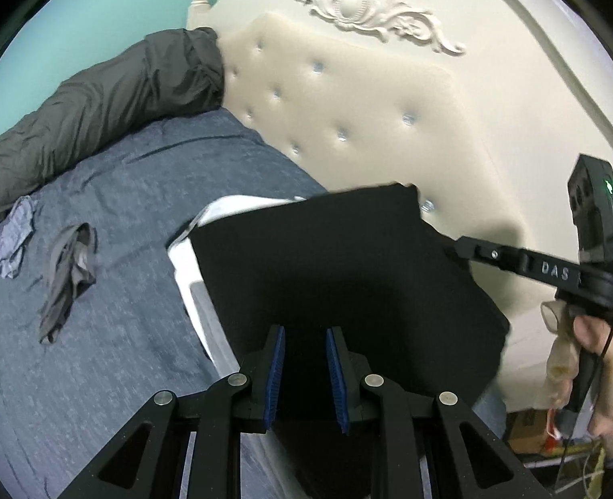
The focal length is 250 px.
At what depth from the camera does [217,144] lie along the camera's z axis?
548 mm

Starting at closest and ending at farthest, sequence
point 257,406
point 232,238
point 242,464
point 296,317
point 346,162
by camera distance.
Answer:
point 257,406, point 296,317, point 232,238, point 242,464, point 346,162

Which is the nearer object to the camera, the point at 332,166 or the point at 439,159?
the point at 439,159

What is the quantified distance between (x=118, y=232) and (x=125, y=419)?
1.128ft

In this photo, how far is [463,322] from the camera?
0.494 ft

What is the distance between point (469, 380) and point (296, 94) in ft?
1.704

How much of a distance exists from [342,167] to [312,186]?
86mm

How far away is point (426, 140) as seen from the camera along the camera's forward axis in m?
0.302

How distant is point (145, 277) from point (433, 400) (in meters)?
0.435

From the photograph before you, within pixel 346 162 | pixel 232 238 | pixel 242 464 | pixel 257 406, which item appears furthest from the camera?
pixel 346 162

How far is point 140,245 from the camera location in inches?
15.01

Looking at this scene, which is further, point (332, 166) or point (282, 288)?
point (332, 166)

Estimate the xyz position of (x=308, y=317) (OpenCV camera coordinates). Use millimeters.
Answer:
(1, 35, 126)

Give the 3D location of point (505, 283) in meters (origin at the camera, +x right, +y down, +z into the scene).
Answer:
(0.305, 0.045, 0.285)

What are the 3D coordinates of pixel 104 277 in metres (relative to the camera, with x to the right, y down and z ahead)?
(-0.364, 0.043, 0.334)

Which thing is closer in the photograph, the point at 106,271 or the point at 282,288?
the point at 282,288

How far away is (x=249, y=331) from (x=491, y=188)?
1.106 feet

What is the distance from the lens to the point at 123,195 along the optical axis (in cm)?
43.4

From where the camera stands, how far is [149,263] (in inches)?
14.59

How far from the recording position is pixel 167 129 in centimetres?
55.6

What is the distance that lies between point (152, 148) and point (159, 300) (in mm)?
418

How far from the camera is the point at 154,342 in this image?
0.305 metres

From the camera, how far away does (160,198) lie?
44.4 cm
